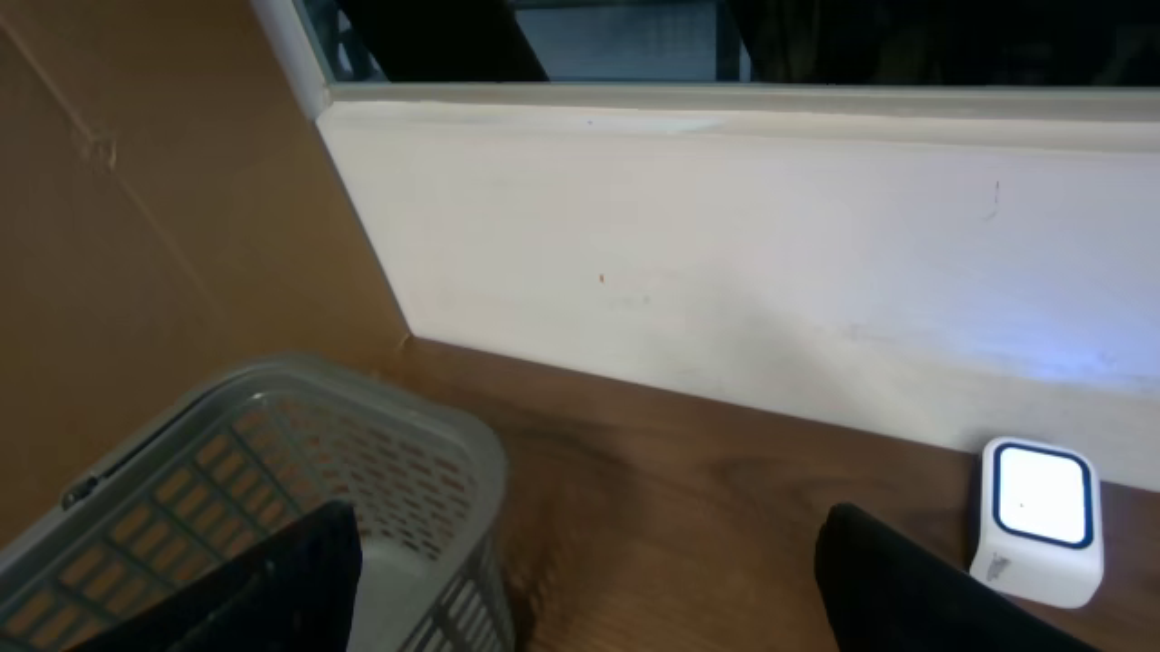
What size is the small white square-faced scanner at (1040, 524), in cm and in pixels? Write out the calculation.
Actual size ~ 13.8 cm
Endpoints: (1033, 601), (1048, 446)
Apparent size = sqrt((1048 - 1033)**2 + (601 - 446)**2) = 156 px
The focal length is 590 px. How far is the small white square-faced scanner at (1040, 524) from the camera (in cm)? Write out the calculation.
Distance from the camera = focal length * actual size / apparent size = 590 * 13.8 / 156 = 52.2 cm
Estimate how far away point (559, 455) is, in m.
0.725
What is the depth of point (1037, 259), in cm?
48.2
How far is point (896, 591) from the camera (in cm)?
7.1
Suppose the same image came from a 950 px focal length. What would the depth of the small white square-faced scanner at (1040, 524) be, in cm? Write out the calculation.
Distance from the camera = focal length * actual size / apparent size = 950 * 13.8 / 156 = 84.0 cm
